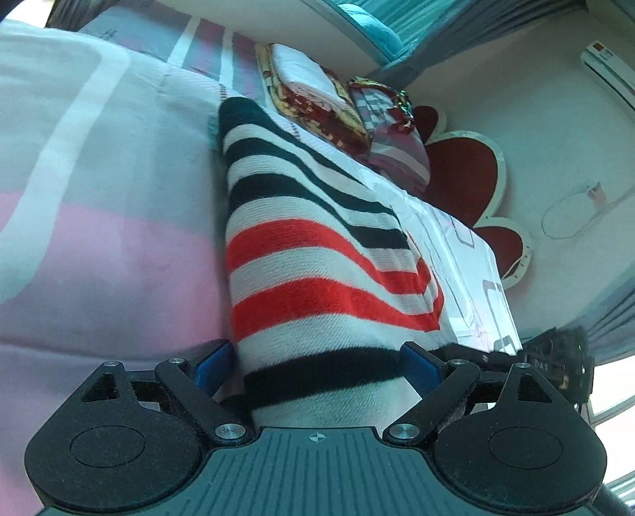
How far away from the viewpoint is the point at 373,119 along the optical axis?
4.446 feet

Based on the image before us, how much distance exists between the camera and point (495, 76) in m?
1.482

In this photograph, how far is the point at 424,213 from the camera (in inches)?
21.48

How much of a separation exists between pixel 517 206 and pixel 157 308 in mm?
1808

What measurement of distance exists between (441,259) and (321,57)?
5.395ft

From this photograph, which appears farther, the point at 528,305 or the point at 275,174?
the point at 528,305

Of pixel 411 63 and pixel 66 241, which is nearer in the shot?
pixel 66 241

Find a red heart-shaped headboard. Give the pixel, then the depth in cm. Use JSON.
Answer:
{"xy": [464, 174], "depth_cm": 159.4}

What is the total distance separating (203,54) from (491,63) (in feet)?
6.399

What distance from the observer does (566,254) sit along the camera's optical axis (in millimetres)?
1204

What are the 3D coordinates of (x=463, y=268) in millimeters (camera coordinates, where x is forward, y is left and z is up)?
(572, -298, 13)

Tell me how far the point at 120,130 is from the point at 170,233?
86 millimetres

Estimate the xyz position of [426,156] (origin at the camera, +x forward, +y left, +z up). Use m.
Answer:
(1.472, -0.580, 0.647)

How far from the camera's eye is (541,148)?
130.3 centimetres

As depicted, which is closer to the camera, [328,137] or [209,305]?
[209,305]

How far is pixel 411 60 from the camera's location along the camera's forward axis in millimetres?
1498

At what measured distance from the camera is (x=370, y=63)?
5.158 ft

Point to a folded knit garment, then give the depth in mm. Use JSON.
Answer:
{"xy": [317, 254], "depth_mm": 151}

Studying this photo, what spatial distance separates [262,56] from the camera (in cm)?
117.2
